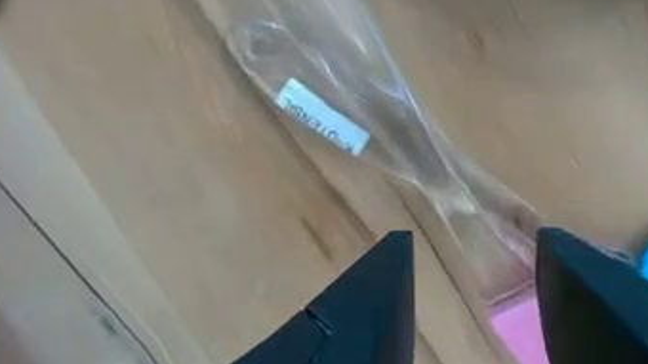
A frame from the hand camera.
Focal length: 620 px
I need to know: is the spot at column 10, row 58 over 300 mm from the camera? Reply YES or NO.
NO
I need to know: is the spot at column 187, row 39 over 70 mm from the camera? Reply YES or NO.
YES
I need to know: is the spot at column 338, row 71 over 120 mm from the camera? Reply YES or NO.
YES
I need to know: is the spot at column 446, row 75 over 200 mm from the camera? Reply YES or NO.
NO
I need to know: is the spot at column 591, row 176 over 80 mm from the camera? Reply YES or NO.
YES
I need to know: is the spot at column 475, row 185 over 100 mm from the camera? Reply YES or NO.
YES
